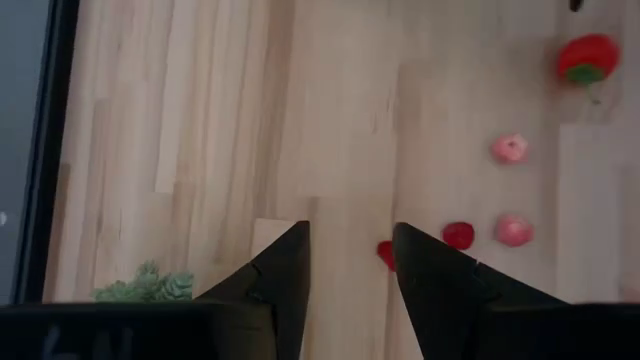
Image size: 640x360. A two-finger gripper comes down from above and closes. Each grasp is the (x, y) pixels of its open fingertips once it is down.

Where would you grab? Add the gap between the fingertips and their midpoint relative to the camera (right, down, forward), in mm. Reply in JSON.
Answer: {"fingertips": [[552, 41], [605, 93]], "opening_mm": 62, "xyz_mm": [221, -100, 276]}

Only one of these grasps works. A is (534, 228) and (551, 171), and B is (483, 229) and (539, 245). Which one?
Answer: B

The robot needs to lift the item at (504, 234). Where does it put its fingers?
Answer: [[508, 258], [515, 204]]

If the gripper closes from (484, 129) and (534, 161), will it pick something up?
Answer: Yes

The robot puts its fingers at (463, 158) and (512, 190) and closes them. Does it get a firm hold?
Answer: No

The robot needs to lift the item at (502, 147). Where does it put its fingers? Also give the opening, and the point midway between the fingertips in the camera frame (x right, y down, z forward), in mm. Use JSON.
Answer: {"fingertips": [[494, 128], [520, 172]], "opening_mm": 44, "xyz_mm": [163, -29, 284]}

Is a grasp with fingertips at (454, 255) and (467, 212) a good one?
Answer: Yes

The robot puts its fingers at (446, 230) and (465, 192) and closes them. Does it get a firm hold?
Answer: No

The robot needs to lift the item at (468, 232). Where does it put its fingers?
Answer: [[448, 252], [469, 211]]

